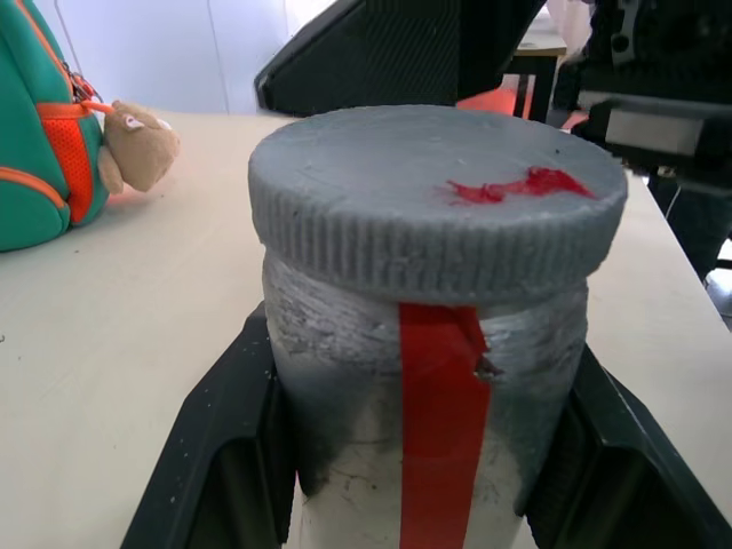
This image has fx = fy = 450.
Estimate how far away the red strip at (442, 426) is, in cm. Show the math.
Actual span ≈ 1.0 cm
Edges: (404, 426), (484, 426)
Apparent span = 484 - 404 = 80 px
Distance = focal length · actual span / apparent span = 450 · 1.0 / 80 = 5.6 cm
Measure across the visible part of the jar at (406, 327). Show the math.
Actual span ≈ 4.4 cm
Edges: (269, 327), (586, 327)
Apparent span = 586 - 269 = 317 px
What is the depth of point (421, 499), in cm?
6.2
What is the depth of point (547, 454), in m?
0.065
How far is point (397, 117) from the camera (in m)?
0.075
